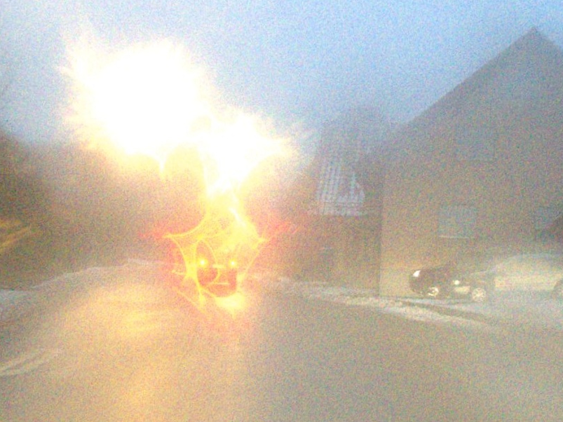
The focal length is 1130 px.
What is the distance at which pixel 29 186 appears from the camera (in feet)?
111

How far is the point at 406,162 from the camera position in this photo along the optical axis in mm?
41595

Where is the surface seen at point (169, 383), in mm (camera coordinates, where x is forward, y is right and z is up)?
(13896, -1361, -2002)

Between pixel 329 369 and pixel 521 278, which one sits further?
pixel 521 278

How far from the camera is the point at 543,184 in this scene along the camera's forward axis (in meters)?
40.9

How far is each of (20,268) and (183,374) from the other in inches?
869

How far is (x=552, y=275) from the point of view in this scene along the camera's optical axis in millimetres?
35109

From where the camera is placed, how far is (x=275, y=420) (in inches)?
421

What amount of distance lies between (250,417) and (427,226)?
101 feet

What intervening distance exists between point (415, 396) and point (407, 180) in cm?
2920

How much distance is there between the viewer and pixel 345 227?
50.3 meters

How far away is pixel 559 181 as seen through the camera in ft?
134

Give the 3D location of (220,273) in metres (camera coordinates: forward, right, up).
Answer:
(48.44, -2.57, -2.53)

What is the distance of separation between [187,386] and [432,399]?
9.51 ft

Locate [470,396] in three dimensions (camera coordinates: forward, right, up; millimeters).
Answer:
(12673, 2138, -2006)

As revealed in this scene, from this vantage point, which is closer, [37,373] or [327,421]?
[327,421]

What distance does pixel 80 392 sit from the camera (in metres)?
12.7

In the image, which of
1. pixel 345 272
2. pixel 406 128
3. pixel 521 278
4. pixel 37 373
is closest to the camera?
pixel 37 373

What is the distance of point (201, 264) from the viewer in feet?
159

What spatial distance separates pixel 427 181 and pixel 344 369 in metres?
26.4

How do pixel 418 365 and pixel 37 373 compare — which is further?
pixel 418 365

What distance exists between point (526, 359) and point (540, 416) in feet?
22.1

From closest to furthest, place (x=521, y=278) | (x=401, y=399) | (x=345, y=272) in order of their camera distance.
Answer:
(x=401, y=399), (x=521, y=278), (x=345, y=272)
